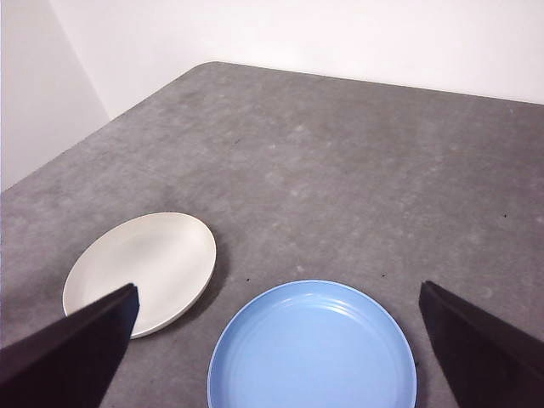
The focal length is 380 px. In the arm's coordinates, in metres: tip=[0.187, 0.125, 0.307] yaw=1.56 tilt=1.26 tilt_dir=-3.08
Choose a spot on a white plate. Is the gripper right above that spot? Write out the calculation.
White plate: at (145, 268)
Going straight down, the gripper lands: below the picture
Offset right in the picture ~ -0.237 m
Offset up in the picture ~ 0.268 m
Picture right, in the arm's axes = (cos(yaw), sin(yaw)) = (cos(1.56), sin(1.56)) = (0.011, 1.000)
Picture up, in the arm's axes = (-sin(yaw), cos(yaw)) = (-1.000, 0.011)
Move = offset right * picture right + offset up * picture up = -0.237 * (0.011, 1.000) + 0.268 * (-1.000, 0.011) = (-0.271, -0.234) m
Goal = tip + move = (0.187, 0.125) + (-0.271, -0.234) = (-0.084, -0.109) m
Distance to move = sqrt((-0.271)**2 + (-0.234)**2) = 0.358 m
Lined up (within 0.02 m)? 0.358 >= 0.02, so no
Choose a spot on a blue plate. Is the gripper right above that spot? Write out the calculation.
Blue plate: at (314, 348)
Going straight down, the gripper lands: below the picture
Offset right in the picture ~ -0.019 m
Offset up in the picture ~ 0.137 m
Picture right, in the arm's axes = (cos(yaw), sin(yaw)) = (cos(1.56), sin(1.56)) = (0.011, 1.000)
Picture up, in the arm's axes = (-sin(yaw), cos(yaw)) = (-1.000, 0.011)
Move = offset right * picture right + offset up * picture up = -0.019 * (0.011, 1.000) + 0.137 * (-1.000, 0.011) = (-0.137, -0.017) m
Goal = tip + move = (0.187, 0.125) + (-0.137, -0.017) = (0.050, 0.108) m
Distance to move = sqrt((-0.137)**2 + (-0.017)**2) = 0.138 m
Lined up (within 0.02 m)? 0.138 >= 0.02, so no
